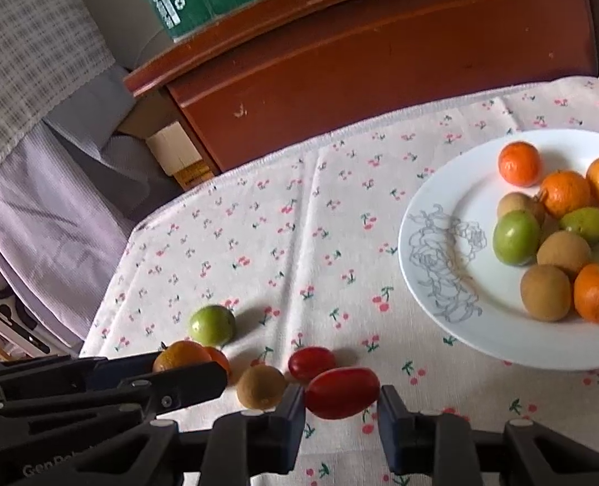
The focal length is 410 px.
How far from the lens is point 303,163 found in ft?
1.363

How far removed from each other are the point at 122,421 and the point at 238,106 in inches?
14.03

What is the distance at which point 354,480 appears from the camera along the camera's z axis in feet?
0.564

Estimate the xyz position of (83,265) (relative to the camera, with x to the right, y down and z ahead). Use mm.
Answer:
(-362, 28, 628)

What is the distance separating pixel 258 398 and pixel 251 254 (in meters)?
0.153

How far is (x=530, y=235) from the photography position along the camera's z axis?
0.635 feet

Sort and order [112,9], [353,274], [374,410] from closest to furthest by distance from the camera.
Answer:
1. [374,410]
2. [353,274]
3. [112,9]

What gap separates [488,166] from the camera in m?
0.279

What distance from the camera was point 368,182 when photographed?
343 millimetres

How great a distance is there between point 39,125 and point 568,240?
2.125 feet

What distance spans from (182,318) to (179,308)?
1.4cm

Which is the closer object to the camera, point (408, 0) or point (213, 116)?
point (408, 0)

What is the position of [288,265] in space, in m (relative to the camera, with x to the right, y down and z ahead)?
(-0.008, 0.017, 0.314)

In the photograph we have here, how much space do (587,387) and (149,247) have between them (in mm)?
432

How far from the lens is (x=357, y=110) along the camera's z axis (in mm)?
403

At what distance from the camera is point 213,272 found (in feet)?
1.169

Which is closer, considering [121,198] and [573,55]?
[573,55]

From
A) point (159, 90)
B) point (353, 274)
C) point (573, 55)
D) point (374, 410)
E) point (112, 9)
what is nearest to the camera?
point (374, 410)

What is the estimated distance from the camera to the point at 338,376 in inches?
5.42

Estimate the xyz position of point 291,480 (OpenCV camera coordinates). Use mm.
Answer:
(-6, 119, 186)

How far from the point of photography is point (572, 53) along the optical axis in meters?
0.311

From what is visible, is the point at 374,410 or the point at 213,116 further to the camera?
the point at 213,116

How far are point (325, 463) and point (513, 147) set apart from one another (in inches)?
9.06
